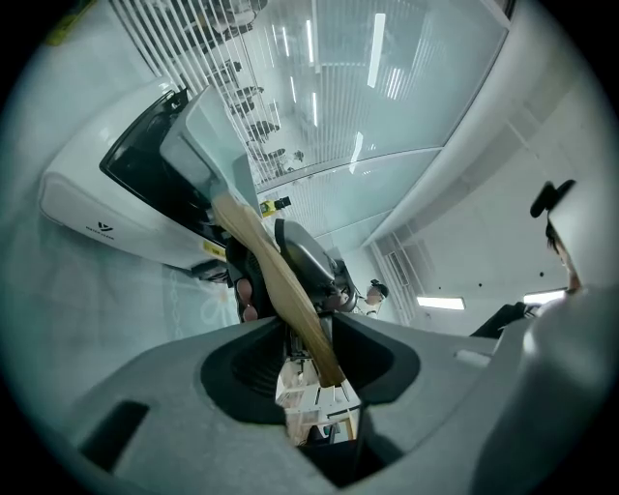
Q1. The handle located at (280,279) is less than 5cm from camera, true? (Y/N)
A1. N

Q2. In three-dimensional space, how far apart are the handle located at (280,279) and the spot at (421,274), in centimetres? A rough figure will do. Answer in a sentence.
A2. The vector from the handle located at (280,279) to the spot at (421,274) has a length of 356cm.

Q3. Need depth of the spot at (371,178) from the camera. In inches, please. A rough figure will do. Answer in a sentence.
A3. In camera coordinates, the spot at (371,178) has a depth of 41in.

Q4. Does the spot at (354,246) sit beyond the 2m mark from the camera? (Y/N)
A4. Y

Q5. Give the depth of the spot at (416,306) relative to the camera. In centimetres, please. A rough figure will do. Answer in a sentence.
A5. The spot at (416,306) sits 268cm from the camera.

